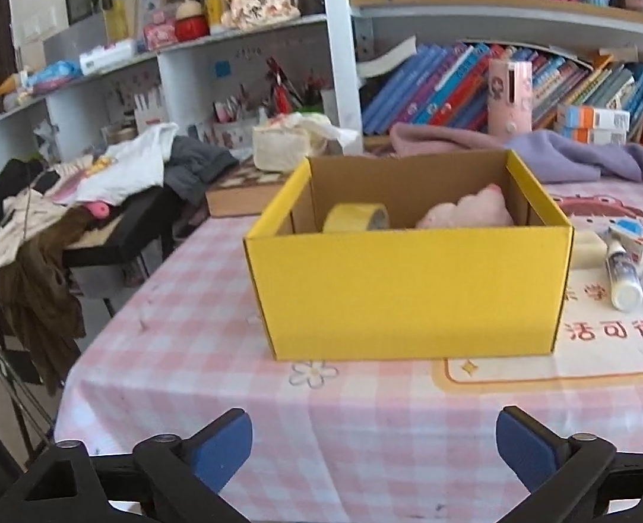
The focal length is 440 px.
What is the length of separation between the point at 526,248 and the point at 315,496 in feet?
1.003

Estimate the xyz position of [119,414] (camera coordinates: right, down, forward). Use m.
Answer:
(-0.213, 0.150, 0.405)

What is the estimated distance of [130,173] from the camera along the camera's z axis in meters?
0.782

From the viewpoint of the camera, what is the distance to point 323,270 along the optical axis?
0.325 m

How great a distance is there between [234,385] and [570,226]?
0.959 ft

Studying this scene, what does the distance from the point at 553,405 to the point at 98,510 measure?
313 mm

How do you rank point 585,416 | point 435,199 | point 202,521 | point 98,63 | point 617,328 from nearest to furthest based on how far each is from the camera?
point 202,521 < point 585,416 < point 617,328 < point 435,199 < point 98,63

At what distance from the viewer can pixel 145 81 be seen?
3.767 ft

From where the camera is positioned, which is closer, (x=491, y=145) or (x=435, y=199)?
(x=435, y=199)

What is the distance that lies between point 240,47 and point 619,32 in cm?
93.8

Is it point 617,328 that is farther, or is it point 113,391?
point 113,391

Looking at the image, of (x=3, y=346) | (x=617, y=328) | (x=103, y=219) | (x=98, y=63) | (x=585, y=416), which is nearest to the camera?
(x=585, y=416)

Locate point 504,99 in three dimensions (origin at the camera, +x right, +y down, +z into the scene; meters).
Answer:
(0.321, -0.302, 0.718)

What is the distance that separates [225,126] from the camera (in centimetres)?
101.2

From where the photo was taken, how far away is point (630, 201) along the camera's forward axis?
0.588 meters

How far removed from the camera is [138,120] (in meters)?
1.031

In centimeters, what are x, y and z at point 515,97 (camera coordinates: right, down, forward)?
(33.7, -30.4, 70.4)

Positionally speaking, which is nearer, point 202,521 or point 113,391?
point 202,521

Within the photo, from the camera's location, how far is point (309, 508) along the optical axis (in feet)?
1.348

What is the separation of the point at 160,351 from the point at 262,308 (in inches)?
5.52

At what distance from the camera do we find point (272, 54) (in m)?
1.049

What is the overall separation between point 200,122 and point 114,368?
0.792 metres

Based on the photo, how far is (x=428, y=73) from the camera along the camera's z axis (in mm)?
810
